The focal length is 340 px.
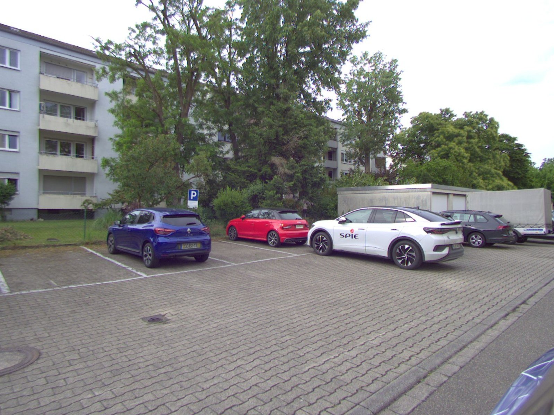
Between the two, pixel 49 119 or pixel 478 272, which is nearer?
pixel 478 272

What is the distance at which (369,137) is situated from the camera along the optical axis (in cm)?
4056

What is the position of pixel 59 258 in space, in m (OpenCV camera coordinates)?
(-5.93, 1.34, 9.04)

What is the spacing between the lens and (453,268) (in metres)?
9.20

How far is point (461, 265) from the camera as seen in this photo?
9.56m

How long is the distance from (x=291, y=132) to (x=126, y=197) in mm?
9039

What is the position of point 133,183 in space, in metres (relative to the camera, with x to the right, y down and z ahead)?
(-5.43, -0.86, 12.71)

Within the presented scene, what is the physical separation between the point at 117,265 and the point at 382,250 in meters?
6.98

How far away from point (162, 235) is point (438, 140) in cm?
4080

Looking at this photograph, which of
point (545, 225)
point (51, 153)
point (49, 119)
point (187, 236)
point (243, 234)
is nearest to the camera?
point (187, 236)

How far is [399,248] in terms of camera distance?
925 centimetres

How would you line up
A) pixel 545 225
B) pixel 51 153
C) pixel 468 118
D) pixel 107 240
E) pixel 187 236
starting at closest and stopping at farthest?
pixel 187 236
pixel 107 240
pixel 545 225
pixel 51 153
pixel 468 118

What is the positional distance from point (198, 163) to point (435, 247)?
10195mm

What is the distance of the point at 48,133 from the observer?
25048mm

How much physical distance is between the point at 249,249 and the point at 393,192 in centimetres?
1105

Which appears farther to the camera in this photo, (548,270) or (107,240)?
(107,240)

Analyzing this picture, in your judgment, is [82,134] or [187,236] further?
[82,134]

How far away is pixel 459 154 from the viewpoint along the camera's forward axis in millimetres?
38951

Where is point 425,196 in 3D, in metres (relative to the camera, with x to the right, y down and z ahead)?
(7.72, -0.54, 18.43)

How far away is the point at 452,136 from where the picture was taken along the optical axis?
4133 cm

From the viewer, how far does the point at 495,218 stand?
14.4m

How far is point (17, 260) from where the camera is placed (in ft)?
28.4

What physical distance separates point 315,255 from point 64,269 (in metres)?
7.00
